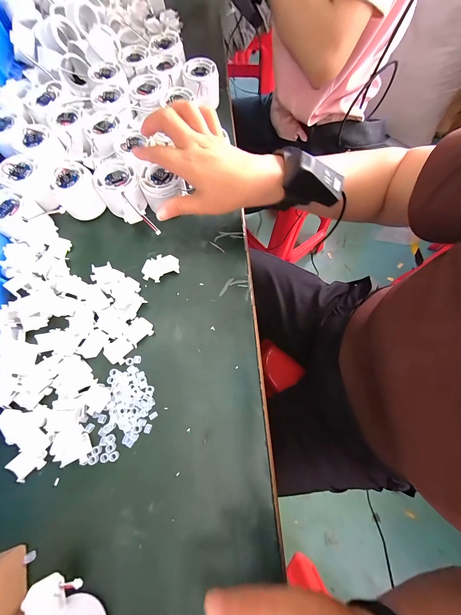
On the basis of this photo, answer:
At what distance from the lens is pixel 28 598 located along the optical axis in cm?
19.0

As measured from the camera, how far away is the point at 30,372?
10.26 inches

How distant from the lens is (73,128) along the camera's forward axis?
1.094ft

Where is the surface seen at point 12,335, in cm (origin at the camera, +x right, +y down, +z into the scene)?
(-25.3, 3.3, 26.4)

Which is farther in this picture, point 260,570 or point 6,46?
point 6,46

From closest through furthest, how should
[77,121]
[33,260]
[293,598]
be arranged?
[293,598] < [33,260] < [77,121]

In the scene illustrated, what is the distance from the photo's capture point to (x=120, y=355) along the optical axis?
0.274 meters

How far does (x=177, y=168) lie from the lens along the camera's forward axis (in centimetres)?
25.7

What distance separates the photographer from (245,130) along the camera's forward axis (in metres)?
0.724

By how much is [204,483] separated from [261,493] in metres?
0.060

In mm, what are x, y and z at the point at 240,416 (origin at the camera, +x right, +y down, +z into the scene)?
(11, 123, 258)

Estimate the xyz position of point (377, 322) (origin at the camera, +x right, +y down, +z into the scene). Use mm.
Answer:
(198, 20, 307)

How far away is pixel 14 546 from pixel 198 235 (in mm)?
390

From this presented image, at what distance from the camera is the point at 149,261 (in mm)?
305

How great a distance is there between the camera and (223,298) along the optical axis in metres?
0.300

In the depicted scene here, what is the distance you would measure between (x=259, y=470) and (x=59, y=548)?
0.684 ft

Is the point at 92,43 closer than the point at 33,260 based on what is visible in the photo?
No

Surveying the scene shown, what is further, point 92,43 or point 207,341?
point 92,43

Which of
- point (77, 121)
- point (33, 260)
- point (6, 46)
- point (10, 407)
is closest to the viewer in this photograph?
point (10, 407)

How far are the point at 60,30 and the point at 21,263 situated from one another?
0.479 metres

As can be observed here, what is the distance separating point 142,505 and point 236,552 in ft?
0.333

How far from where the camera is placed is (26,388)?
25.4 centimetres

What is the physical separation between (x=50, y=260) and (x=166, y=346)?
7.56 inches
